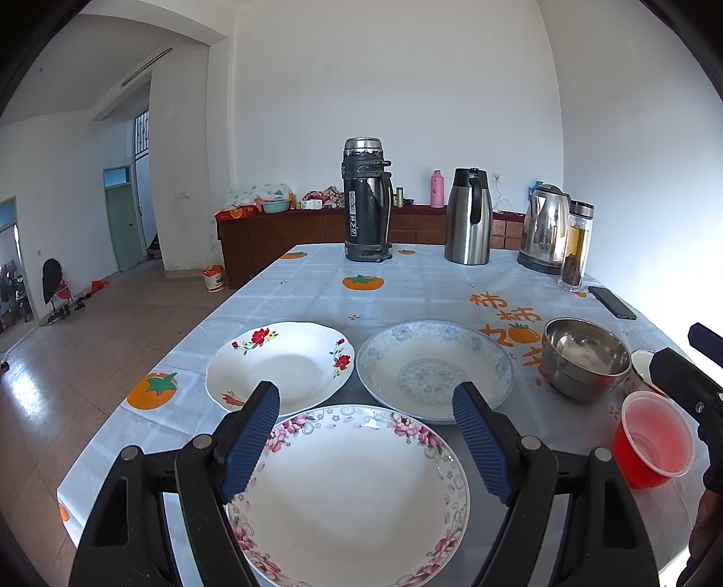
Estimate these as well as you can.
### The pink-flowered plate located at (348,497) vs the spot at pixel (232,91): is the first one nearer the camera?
yes

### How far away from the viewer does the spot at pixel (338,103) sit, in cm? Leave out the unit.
219.8

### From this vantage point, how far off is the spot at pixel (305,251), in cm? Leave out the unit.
85.0

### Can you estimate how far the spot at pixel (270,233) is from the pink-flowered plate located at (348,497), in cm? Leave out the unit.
259.4

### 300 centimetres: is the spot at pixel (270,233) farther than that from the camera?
no

